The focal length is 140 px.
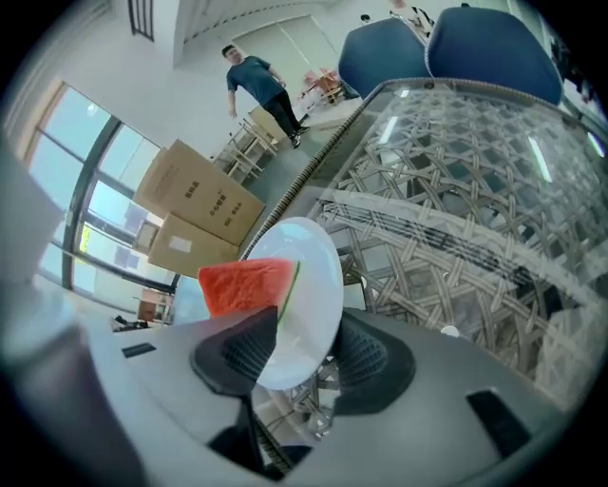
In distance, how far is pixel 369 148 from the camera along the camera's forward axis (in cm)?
17.4

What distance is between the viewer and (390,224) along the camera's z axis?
12.0 cm

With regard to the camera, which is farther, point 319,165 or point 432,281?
point 319,165

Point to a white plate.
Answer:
[313, 284]

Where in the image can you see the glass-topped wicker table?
[457, 171]

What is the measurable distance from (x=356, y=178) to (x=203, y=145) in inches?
114.71

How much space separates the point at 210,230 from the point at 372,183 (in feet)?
4.910

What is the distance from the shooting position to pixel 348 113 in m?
1.872

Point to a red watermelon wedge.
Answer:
(246,282)

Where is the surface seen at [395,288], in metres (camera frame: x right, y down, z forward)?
(0.071, 0.039, 0.098)

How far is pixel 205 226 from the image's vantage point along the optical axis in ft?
4.010

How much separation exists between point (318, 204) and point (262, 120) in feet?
10.160

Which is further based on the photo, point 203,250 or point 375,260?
point 203,250

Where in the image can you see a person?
[262,82]

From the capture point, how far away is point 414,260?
0.097 metres

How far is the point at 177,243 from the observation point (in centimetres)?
99.0

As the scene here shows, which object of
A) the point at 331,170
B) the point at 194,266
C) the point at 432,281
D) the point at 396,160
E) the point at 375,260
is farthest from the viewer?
the point at 194,266

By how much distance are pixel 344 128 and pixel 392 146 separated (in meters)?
0.105

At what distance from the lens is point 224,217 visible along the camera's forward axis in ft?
4.317

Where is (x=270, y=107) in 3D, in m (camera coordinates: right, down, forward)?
(-0.465, -1.815, 1.529)

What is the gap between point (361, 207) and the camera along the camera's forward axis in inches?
5.71
